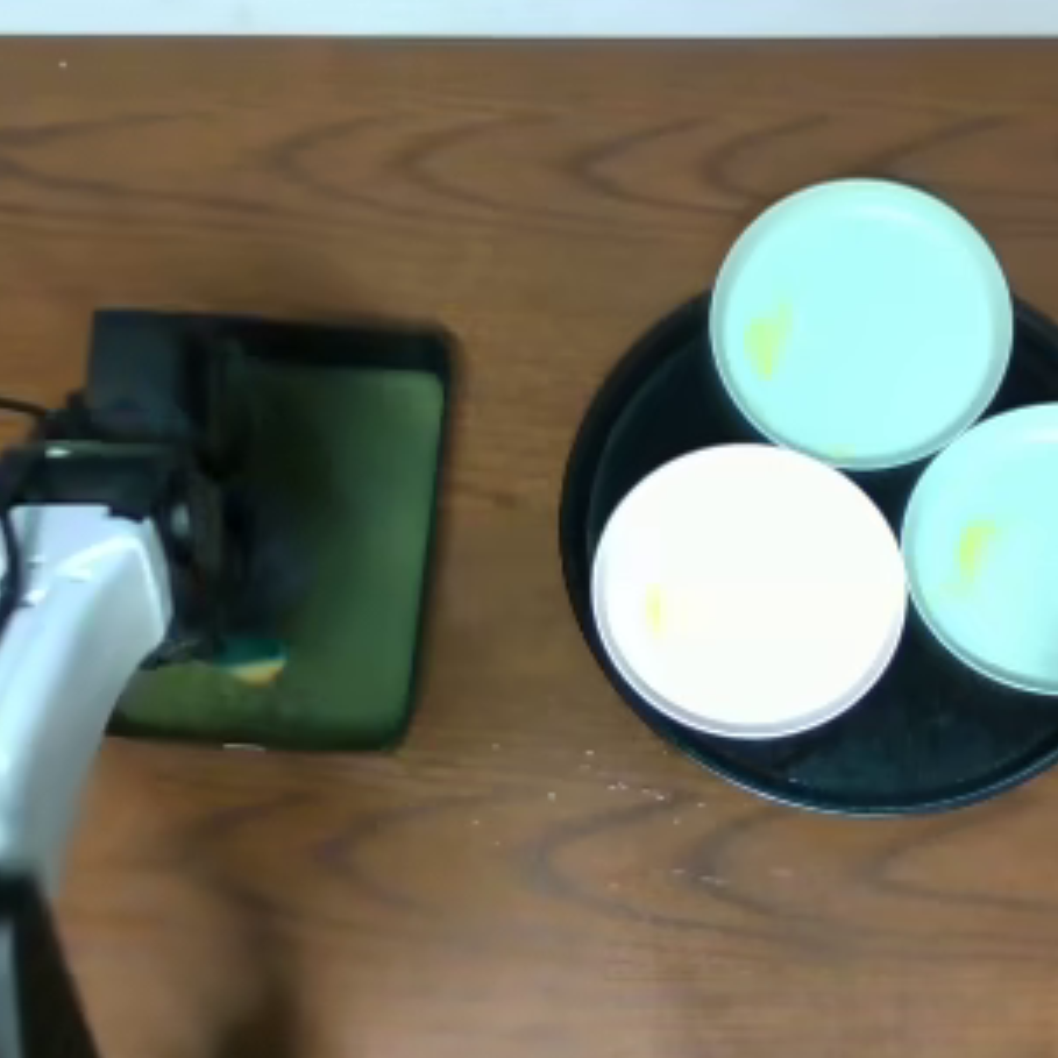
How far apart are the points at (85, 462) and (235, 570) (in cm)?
13.7
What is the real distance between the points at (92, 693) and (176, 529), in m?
0.083
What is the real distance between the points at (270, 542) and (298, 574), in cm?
2.1
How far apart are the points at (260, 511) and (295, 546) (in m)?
0.024
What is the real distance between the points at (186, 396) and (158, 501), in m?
0.093
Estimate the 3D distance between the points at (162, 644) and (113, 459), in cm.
19.0
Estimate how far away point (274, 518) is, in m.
0.778
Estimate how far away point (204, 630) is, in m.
0.772
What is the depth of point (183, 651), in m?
0.777
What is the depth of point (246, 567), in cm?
74.9
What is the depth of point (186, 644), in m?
0.771
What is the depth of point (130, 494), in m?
0.580
